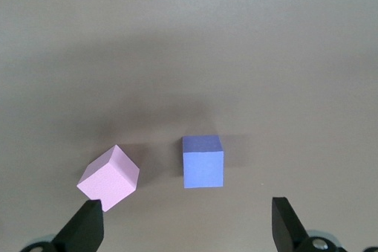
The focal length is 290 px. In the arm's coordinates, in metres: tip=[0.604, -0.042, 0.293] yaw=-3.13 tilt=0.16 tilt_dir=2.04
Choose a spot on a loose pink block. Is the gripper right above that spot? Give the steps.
Loose pink block: pixel (109, 178)
Where the gripper would land: (183, 87)
Gap right in the picture ~ -0.111 m
Gap up in the picture ~ -0.119 m
Picture right, in the arm's axes = (cos(yaw), sin(yaw)) = (cos(-3.13), sin(-3.13)) = (-1.000, -0.012)
Picture up, in the arm's axes = (-sin(yaw), cos(yaw)) = (0.012, -1.000)
Move = gap right * picture right + gap up * picture up = -0.111 * (-1.000, -0.012) + (-0.119) * (0.012, -1.000) = (0.110, 0.120) m
New position = tip + move = (0.604, -0.042) + (0.110, 0.120) = (0.714, 0.078) m
Distance to move = sqrt(0.110**2 + 0.120**2) = 0.163 m
Lined up (within 0.02 m)? 0.163 >= 0.02, so no
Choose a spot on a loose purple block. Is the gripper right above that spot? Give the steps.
Loose purple block: pixel (203, 160)
Where the gripper would land: (183, 87)
Gap right in the picture ~ 0.025 m
Gap up in the picture ~ -0.099 m
Picture right, in the arm's axes = (cos(yaw), sin(yaw)) = (cos(-3.13), sin(-3.13)) = (-1.000, -0.012)
Picture up, in the arm's axes = (-sin(yaw), cos(yaw)) = (0.012, -1.000)
Move = gap right * picture right + gap up * picture up = 0.025 * (-1.000, -0.012) + (-0.099) * (0.012, -1.000) = (-0.026, 0.099) m
New position = tip + move = (0.604, -0.042) + (-0.026, 0.099) = (0.578, 0.057) m
Distance to move = sqrt((-0.026)**2 + 0.099**2) = 0.102 m
Lined up (within 0.02 m)? 0.102 >= 0.02, so no
